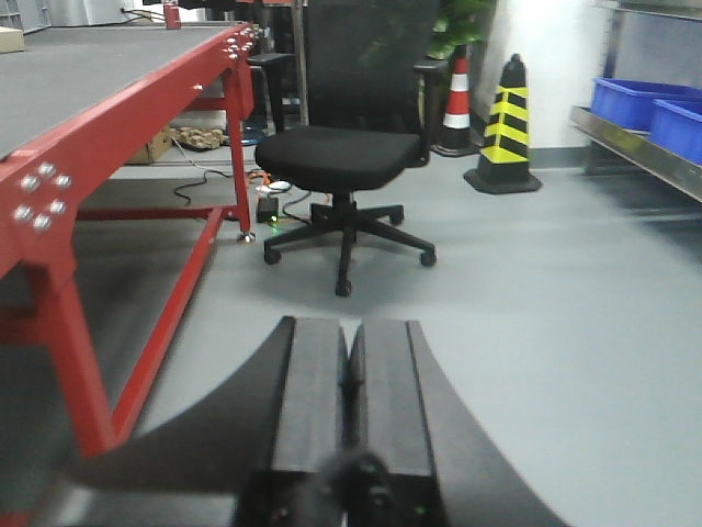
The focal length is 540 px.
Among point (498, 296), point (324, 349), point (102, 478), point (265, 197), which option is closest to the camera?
point (102, 478)

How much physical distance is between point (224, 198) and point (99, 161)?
170.9cm

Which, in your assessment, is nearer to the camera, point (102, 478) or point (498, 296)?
point (102, 478)

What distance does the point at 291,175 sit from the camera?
1.669m

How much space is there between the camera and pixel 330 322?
0.120 m

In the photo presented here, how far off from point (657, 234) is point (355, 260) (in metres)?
1.185

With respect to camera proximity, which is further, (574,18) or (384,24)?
(574,18)

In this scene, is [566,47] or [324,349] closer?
[324,349]

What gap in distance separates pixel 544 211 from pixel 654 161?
0.456m

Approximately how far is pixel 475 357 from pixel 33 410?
111.9 cm

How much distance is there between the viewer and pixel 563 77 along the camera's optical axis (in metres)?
2.578

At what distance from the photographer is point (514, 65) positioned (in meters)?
2.394

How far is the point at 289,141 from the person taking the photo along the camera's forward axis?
5.765 feet

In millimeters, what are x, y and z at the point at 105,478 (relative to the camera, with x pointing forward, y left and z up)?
(65, 27, -28)

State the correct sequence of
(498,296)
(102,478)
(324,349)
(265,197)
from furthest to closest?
(265,197) > (498,296) > (324,349) > (102,478)

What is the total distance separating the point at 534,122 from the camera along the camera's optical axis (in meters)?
2.676

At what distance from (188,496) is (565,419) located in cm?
137.7

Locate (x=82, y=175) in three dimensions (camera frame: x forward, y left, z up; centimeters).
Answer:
(75.2, 35.2, 8.7)

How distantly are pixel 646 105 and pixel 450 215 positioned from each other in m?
0.867

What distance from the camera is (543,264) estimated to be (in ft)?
6.322

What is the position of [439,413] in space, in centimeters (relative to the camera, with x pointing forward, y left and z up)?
(9.1, -1.7, -2.9)

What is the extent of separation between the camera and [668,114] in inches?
78.48

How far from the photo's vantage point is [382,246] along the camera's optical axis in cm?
207.6
